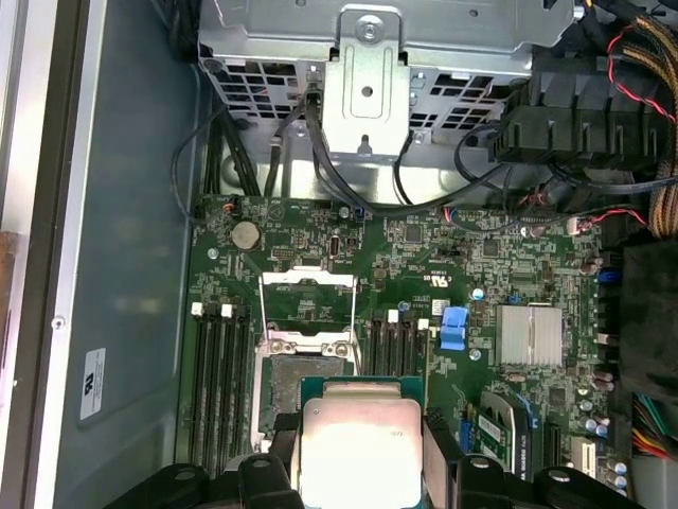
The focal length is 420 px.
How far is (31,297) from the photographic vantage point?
0.155m

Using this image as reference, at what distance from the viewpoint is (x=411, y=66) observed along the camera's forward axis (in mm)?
239

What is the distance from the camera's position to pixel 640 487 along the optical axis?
0.289 m

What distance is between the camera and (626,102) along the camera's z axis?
0.795 feet

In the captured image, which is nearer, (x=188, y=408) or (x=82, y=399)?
(x=82, y=399)

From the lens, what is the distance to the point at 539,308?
0.301m

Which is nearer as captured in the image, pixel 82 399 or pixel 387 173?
pixel 82 399

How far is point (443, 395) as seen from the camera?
302 mm

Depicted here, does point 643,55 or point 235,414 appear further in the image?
point 235,414

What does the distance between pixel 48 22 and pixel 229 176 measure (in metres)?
0.202

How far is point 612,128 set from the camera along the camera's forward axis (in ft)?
0.796

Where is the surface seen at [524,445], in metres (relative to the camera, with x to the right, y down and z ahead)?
(0.105, 0.105, 0.233)

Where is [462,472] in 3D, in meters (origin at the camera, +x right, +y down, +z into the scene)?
(0.031, 0.053, 0.104)

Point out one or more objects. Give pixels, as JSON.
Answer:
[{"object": "cpu cover", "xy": [307, 278]}]

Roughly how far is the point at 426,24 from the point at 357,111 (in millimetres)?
65

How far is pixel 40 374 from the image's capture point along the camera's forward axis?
0.153 meters

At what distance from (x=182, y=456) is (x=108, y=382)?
0.386ft

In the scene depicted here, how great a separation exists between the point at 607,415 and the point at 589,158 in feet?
0.602
